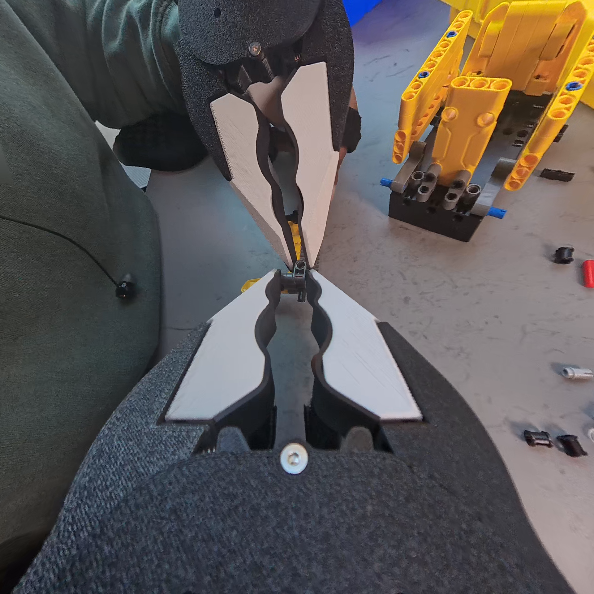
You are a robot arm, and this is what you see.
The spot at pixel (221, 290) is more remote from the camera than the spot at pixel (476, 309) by 58 mm.
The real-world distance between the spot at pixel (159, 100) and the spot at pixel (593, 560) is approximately 453 mm.
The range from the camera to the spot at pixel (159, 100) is 267 mm.
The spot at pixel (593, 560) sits 106 mm from the camera.
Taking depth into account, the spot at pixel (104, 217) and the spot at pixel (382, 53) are 311 mm apart.
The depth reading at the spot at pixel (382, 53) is 255 mm.
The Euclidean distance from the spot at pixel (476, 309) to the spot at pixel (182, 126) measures 329 mm.
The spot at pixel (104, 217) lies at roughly 207 mm from the camera.
